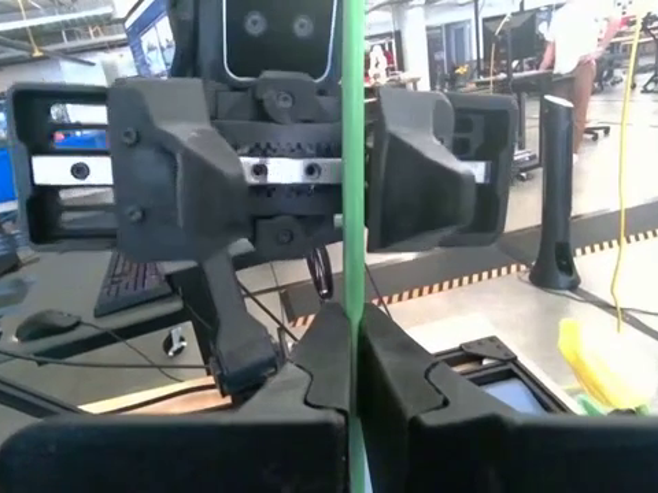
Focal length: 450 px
Looking at this photo, what's the depth of the spot at (444,62)? Round it.
Answer: approx. 4.7 meters
Give me the range from the camera to the green stem at (354,274). Round it.
Answer: approx. 0.1 meters
Measured from the camera, is the spot at (0,286) farther than the spot at (643,76)? Write 1 for yes and 0 for no.
Answer: 0
